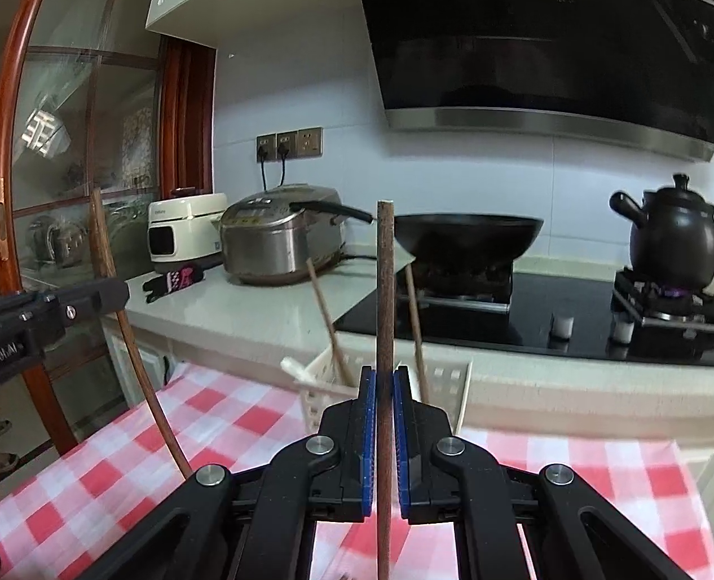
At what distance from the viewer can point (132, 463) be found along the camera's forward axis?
0.351 metres

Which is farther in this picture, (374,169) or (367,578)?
(374,169)

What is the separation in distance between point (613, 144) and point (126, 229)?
1.630 metres

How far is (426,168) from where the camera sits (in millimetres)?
917

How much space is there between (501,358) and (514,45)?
0.659 meters

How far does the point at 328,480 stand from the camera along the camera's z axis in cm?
7.2

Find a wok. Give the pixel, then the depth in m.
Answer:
[471,236], 0.530 m

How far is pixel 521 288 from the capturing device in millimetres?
683

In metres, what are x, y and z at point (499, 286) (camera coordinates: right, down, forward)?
(0.243, -0.007, 0.561)

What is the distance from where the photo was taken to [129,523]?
25.6 cm

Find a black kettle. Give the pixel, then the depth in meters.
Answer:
(674, 236), 0.419 meters

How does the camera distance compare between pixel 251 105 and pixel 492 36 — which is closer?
pixel 492 36

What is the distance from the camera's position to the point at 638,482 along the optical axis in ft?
0.867

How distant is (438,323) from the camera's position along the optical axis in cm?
53.6

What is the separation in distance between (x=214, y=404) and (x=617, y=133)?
1.034 m

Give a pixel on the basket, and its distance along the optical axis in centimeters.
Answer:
[318, 388], 29.6 centimeters

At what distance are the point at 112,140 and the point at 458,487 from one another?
1337 millimetres

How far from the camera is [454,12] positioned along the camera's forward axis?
55.5 centimetres

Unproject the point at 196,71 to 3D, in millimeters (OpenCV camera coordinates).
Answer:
(-652, -860, 1073)
